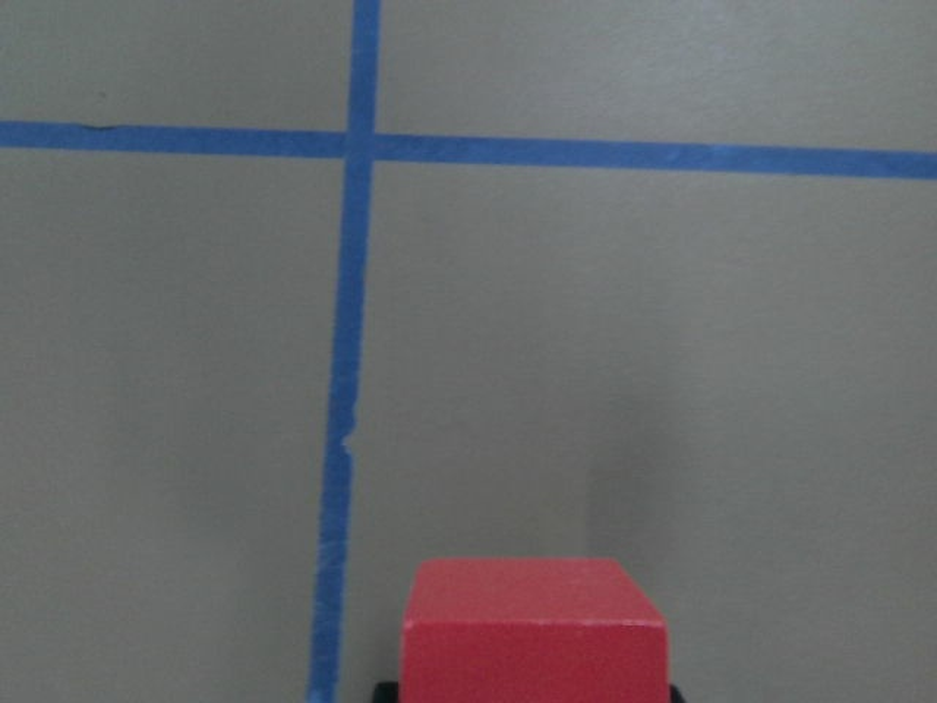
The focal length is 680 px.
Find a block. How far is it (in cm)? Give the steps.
Position in the image: (499, 630)
Endpoints: (404, 631), (665, 631)
Apparent span = 665 - 404 = 261 px
Actual span: about 5.1 cm
Depth = focal length * actual span / apparent span = 680 * 5.1 / 261 = 13.3 cm
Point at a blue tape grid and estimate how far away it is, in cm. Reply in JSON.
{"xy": [359, 145], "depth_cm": 23.6}
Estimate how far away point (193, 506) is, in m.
0.223
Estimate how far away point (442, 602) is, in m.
0.141
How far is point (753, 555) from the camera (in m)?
0.216
